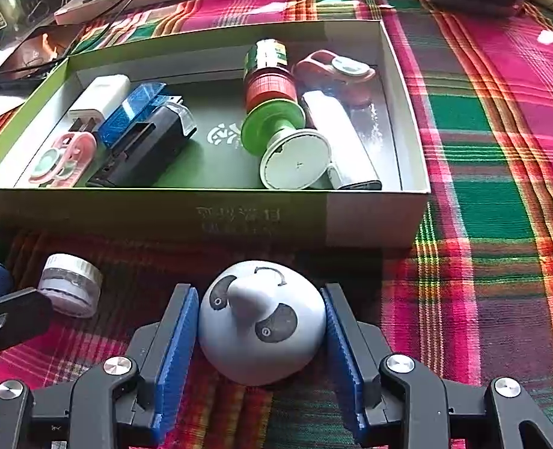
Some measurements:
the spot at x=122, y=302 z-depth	5.9 in.
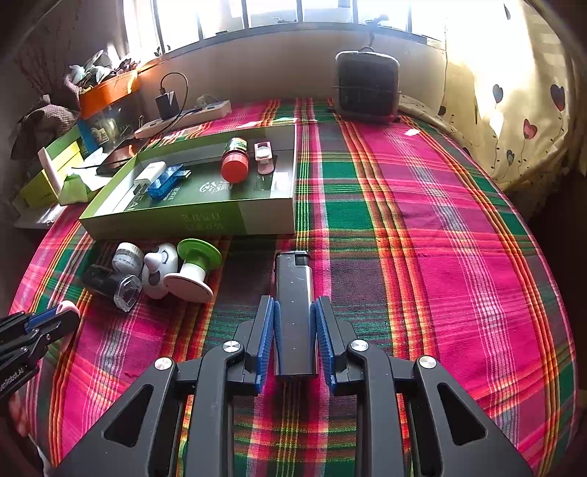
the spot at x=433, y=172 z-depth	9.0 in.
